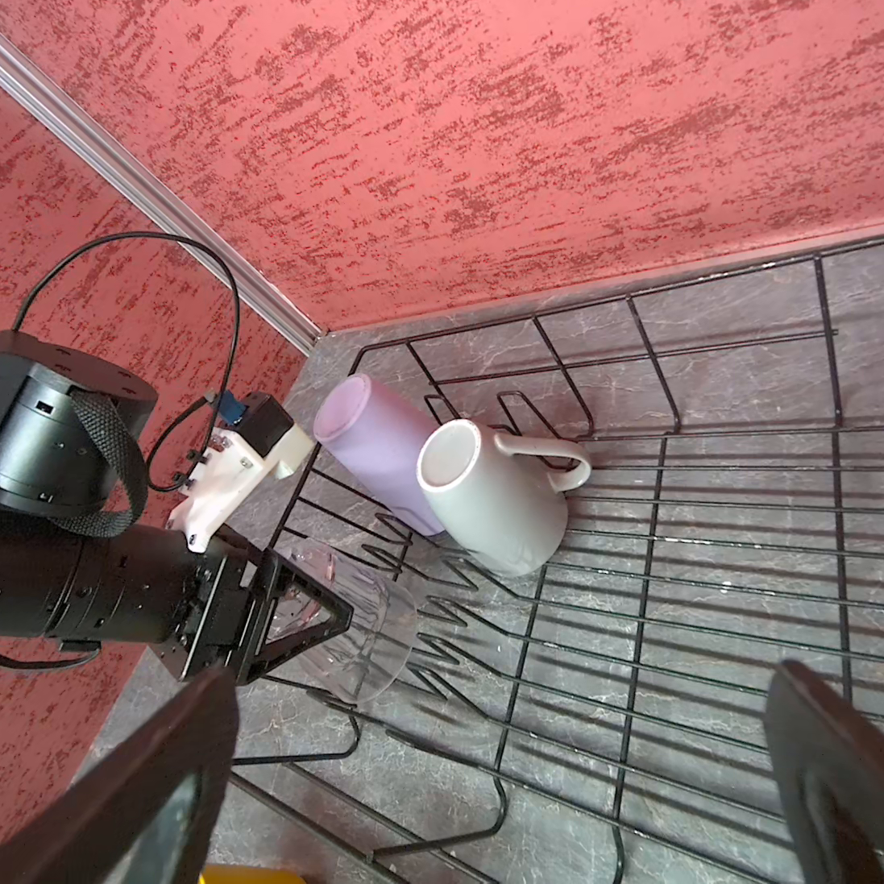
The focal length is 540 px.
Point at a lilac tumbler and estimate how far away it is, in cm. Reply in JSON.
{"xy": [371, 429], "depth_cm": 40.9}
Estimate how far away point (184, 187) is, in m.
0.726
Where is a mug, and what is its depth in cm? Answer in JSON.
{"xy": [495, 495], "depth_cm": 35.8}
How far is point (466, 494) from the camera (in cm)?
35.0
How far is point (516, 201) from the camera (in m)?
0.560
